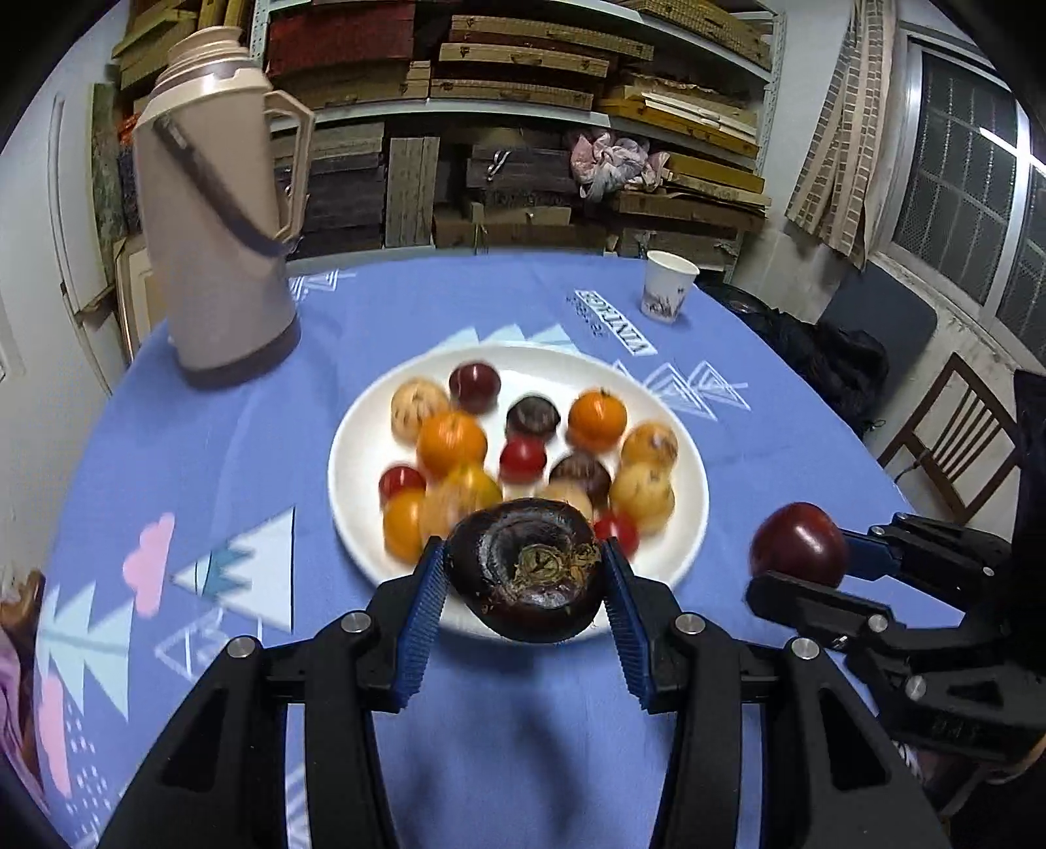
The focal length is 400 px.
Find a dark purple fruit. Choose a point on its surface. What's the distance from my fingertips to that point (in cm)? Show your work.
Where the fingertips would meet: pixel (524, 550), depth ≈ 13.1 cm
Dark purple fruit: pixel (524, 567), depth ≈ 10.7 cm
Ahead = object depth − fingertip depth = 10.7 − 13.1 = -2.4 cm
Right of the fingertips ≈ 0.0 cm
Down from the fingertips ≈ -0.1 cm
Total distance = √(ahead² + right² + down²) = √((-2.4)² + 0.0² + (-0.1)²) = 2.4 cm
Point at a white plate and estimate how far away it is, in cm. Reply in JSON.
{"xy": [365, 449], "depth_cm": 26.7}
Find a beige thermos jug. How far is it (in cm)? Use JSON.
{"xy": [219, 225], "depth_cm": 23.3}
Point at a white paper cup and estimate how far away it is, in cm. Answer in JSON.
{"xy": [670, 278], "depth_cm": 46.0}
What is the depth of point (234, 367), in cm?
32.8
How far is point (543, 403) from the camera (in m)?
0.307
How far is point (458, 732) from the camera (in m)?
0.167
